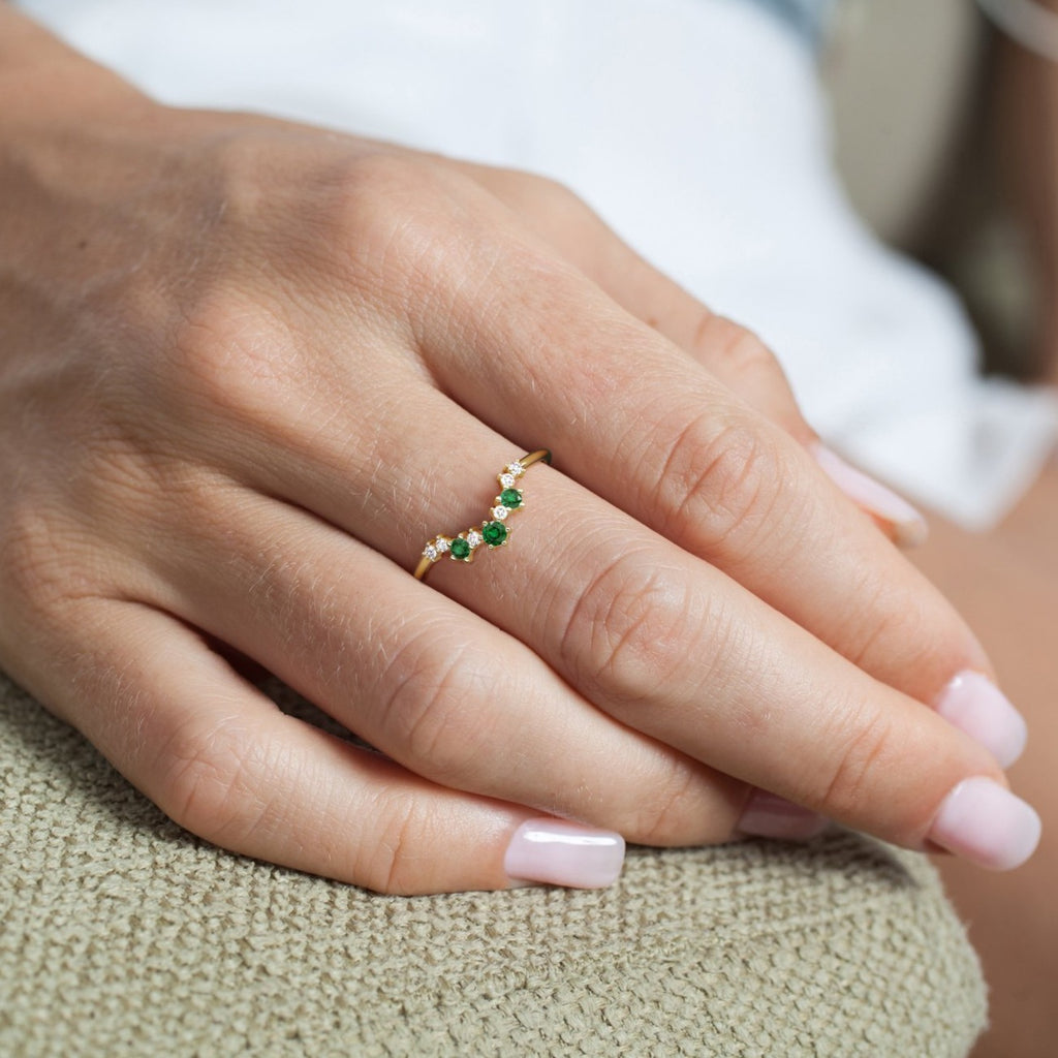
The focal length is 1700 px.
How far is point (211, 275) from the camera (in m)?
0.179
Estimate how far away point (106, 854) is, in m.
0.164
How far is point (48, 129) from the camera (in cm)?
20.4
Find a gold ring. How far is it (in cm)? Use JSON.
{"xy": [489, 527], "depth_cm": 16.7}
